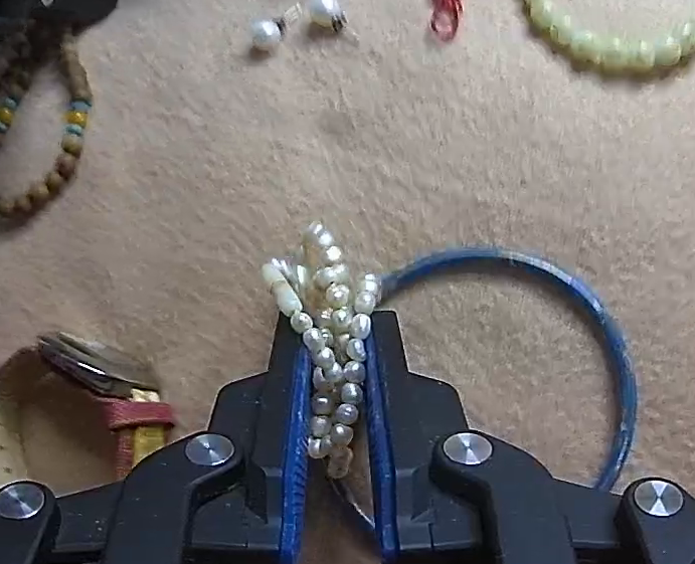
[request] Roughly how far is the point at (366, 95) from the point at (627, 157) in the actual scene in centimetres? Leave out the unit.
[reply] 6.9
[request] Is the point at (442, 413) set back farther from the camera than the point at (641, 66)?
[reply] No
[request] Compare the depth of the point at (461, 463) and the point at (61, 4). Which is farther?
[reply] point at (61, 4)
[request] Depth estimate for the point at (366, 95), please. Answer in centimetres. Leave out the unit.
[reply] 15.7
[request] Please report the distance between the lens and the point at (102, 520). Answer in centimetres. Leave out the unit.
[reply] 7.4
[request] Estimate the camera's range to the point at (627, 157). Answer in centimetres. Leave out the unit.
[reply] 13.5
